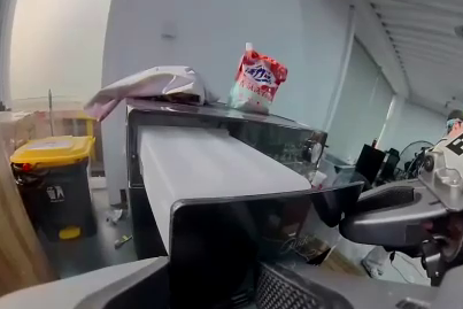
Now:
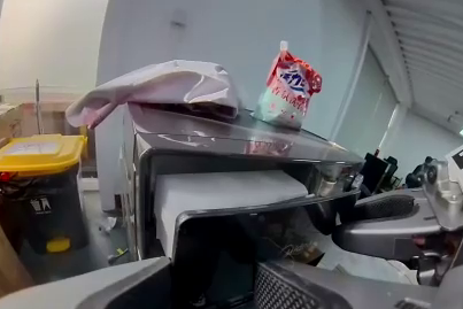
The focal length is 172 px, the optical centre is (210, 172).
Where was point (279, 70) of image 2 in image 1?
[245, 67]
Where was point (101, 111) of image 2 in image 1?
[107, 107]
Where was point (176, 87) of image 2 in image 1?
[157, 84]
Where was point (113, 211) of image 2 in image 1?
[119, 205]
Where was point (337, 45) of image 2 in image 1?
[320, 41]
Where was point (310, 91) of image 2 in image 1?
[277, 81]
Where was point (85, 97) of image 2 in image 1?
[95, 95]
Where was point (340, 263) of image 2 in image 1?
[339, 250]
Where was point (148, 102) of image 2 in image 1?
[140, 96]
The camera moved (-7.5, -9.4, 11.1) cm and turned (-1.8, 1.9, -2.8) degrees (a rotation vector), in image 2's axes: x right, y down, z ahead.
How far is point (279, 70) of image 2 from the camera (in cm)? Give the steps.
In image 1: (245, 67)
Lens distortion: too large to triangulate
Depth ≈ 43.8 cm
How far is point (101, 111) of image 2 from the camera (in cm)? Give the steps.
In image 1: (107, 107)
Lens distortion: too large to triangulate
Depth ≈ 31.4 cm
